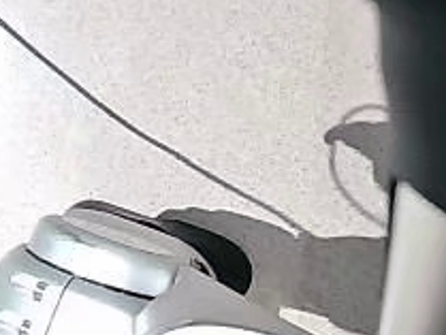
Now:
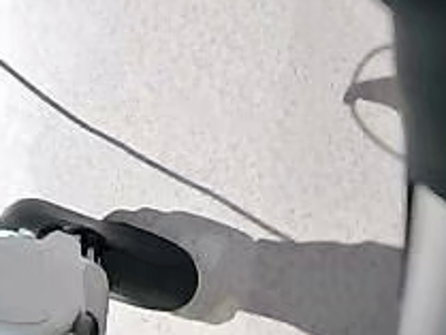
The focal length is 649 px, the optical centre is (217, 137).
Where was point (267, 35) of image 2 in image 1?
[303, 36]
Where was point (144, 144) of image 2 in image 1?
[193, 143]
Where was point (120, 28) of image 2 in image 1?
[166, 35]
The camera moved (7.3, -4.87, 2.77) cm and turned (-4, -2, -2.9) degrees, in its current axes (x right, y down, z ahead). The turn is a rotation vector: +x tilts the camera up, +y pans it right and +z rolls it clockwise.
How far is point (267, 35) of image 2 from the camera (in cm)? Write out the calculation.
In image 1: (303, 36)
Lens distortion: small
With the camera's turn undone = (303, 36) rotated by (4, 2, 2.9) degrees = (334, -6)
Parallax in x = 334 − 267 = 67 px
Pixels from centre = 334 − 217 = 117 px
Depth = (focal length × move right − pixels from centre × move ahead) ÷ parallax = (649 × 7.3 − 117 × 2.77) ÷ 67 = (4737.7 − 324.09) ÷ 67 = 4413.61 ÷ 67 = 65.9 cm
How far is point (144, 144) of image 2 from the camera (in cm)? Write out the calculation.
In image 1: (193, 143)
Lens distortion: small
With the camera's turn undone = (193, 143) rotated by (4, 2, 2.9) degrees = (217, 97)
Parallax in x = 217 − 144 = 73 px
Pixels from centre = 217 − 217 = 0 px
Depth = (focal length × move right − pixels from centre × move ahead) ÷ parallax = (649 × 7.3 − 0 × 2.77) ÷ 73 = (4737.7 − 0) ÷ 73 = 4737.7 ÷ 73 = 64.9 cm
